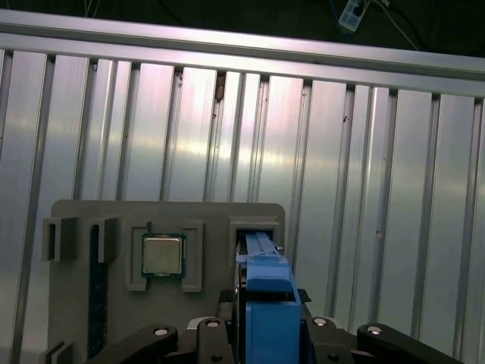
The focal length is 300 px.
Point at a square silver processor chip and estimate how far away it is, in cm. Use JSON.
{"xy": [162, 250], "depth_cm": 25.1}
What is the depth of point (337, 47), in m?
0.277
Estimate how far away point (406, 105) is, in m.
0.277
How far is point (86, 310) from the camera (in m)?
0.240
